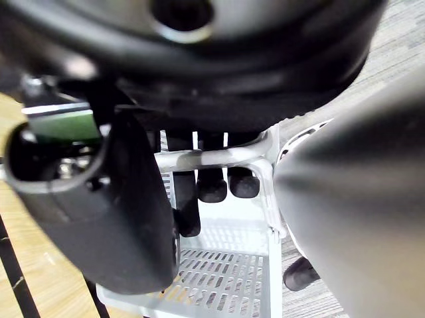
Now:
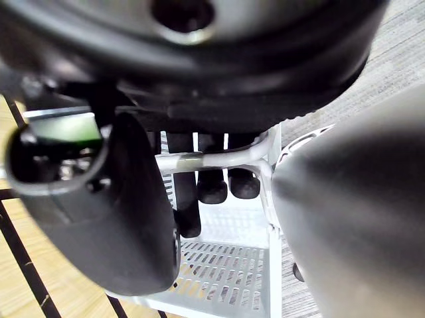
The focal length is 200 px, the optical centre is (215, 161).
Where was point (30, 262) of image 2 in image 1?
[6, 238]
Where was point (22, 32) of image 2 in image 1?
on the gripper
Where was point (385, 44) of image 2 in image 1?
[379, 65]
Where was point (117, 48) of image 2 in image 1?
moved
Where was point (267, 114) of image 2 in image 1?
on the gripper
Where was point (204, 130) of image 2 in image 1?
on the gripper
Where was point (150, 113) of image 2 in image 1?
on the gripper
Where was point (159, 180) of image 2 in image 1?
on the gripper
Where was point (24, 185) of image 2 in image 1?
on the gripper
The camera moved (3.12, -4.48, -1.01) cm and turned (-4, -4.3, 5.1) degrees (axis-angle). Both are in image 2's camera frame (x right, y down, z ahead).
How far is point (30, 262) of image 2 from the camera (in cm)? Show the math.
Same point in image 1: (6, 238)
Lens distortion: too large to triangulate
Depth ≈ 28.2 cm
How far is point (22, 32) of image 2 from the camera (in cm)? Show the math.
Same point in image 1: it moves with the camera, so can't triangulate
Depth ≈ 3.8 cm
